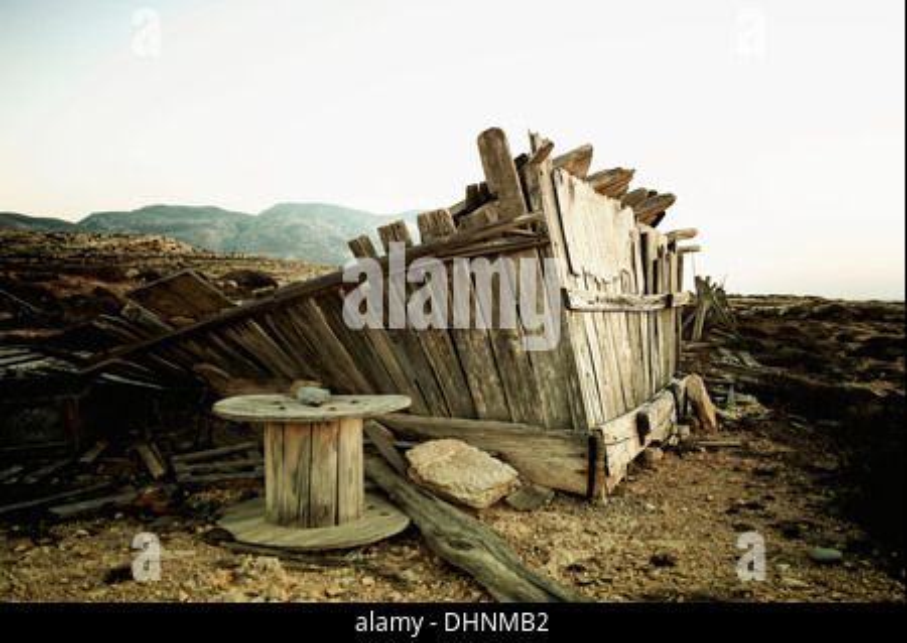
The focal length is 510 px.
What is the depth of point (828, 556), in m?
2.967
